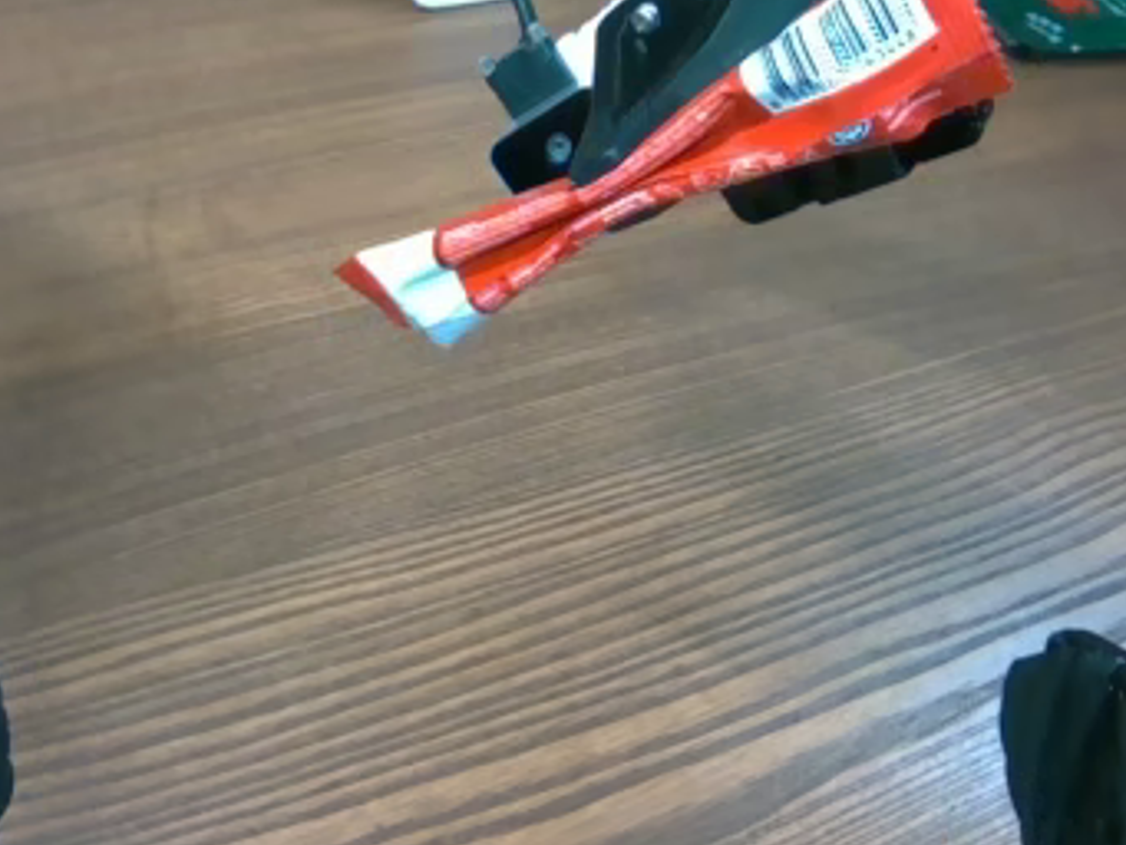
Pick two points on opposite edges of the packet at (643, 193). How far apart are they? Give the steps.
Actual size ≈ 13.1 cm
Edge pixels: (414, 325), (976, 4)
Size in the image = √((976 - 414)² + (325 - 4)²) = 647 px
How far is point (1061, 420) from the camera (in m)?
0.498
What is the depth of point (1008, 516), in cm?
45.7
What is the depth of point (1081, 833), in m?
0.088
